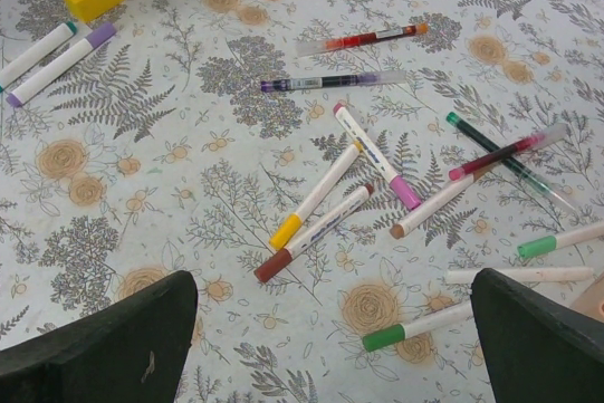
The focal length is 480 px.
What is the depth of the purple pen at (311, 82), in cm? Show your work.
Real span ~ 14.3 cm
Edge pixels: (260, 86), (405, 76)
Apparent span = sqrt((405 - 260)**2 + (86 - 76)**2) = 145 px
Distance = focal length * real span / apparent span = 480 * 14.3 / 145 = 47.3 cm
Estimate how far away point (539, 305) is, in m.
0.11
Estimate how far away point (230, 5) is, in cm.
51.1
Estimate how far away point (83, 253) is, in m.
0.37
